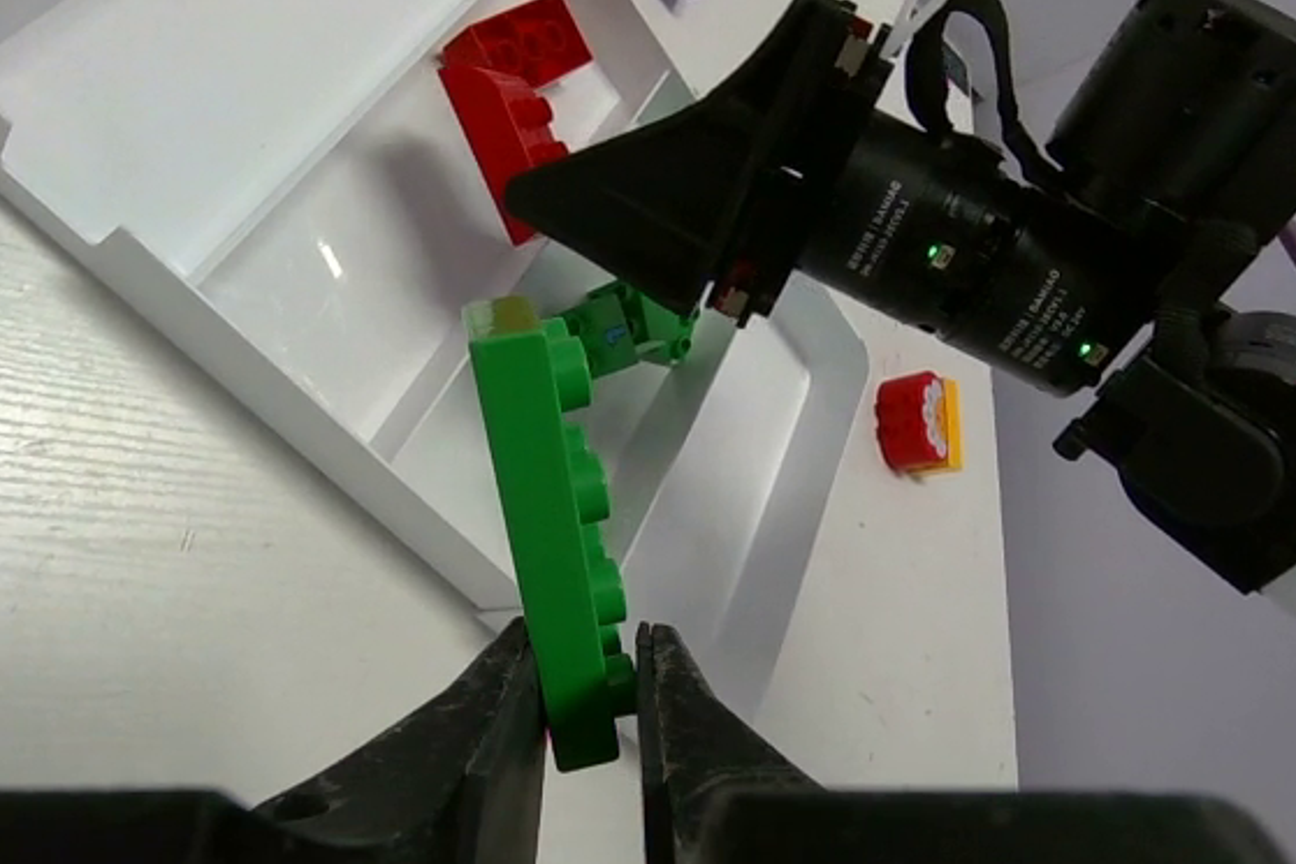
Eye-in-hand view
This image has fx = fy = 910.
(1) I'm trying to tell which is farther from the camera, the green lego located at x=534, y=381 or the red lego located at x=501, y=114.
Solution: The red lego is further.
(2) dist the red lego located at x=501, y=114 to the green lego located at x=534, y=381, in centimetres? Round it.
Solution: 25 cm
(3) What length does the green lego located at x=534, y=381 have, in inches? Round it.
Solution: Probably 3 in.
